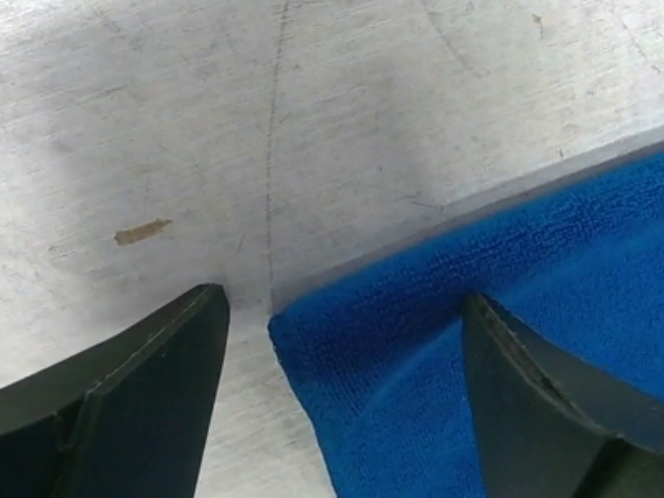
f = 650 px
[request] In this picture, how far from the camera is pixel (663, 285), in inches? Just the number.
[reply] 6.8
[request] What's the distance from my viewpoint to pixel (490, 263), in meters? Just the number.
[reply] 0.157
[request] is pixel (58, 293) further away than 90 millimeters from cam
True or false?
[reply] True.
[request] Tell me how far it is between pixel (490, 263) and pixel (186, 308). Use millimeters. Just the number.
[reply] 74
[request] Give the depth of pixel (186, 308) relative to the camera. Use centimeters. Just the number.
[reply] 12.9
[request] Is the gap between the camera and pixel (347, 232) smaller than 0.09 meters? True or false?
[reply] False.
